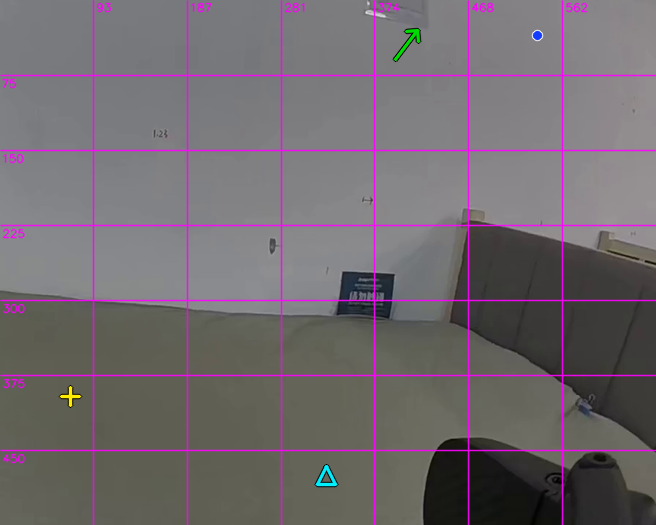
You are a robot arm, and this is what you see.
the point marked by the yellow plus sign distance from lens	54 centimeters
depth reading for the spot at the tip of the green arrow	118 centimeters
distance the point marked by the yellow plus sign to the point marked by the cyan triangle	40 centimeters
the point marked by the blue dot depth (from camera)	134 centimeters
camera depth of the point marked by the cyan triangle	52 centimeters
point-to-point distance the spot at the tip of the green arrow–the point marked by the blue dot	56 centimeters
